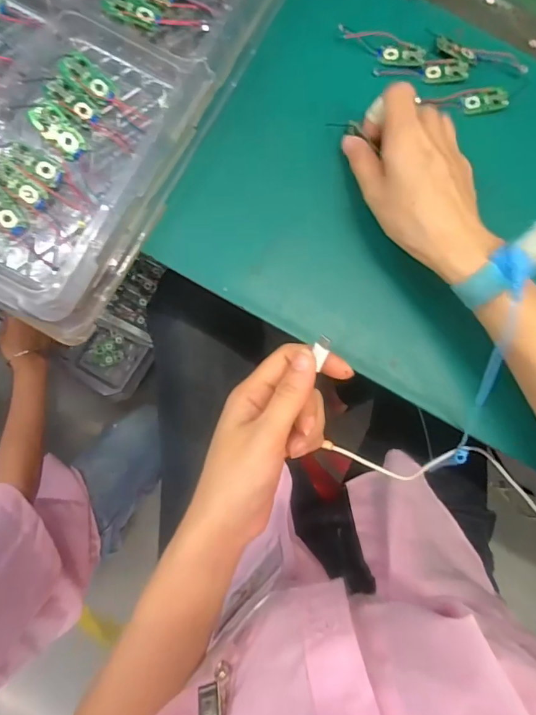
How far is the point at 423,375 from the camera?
350 millimetres

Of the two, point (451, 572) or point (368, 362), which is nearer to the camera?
point (368, 362)

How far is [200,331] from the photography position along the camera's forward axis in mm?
514

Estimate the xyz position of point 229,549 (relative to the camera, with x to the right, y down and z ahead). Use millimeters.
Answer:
(-23, 115, 290)

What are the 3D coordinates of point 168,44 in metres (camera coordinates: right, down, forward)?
(-0.071, -0.224, 0.310)

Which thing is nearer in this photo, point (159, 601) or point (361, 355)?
point (159, 601)

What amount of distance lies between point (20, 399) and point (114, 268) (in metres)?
0.447

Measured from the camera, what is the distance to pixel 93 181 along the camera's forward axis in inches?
11.79

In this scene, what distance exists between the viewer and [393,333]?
13.75 inches

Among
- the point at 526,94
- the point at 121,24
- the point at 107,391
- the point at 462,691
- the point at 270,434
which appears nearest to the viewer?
the point at 462,691

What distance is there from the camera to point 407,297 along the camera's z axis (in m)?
0.353

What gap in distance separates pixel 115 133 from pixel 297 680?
33.7cm

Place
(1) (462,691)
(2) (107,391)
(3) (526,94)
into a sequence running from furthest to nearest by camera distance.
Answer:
(2) (107,391) > (3) (526,94) > (1) (462,691)

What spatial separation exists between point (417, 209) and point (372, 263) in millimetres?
78

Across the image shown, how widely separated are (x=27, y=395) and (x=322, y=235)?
53.1cm

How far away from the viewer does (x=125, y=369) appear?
82.0 centimetres

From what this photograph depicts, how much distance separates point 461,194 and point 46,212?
26.8 cm

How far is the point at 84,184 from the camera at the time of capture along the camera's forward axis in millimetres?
298

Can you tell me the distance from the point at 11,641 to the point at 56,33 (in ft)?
2.062

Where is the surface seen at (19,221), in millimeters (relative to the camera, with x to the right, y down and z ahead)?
(-160, -88, 291)

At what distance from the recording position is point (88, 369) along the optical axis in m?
0.817

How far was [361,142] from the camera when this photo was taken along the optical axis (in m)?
0.318

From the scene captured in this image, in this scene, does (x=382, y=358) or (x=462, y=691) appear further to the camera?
(x=382, y=358)
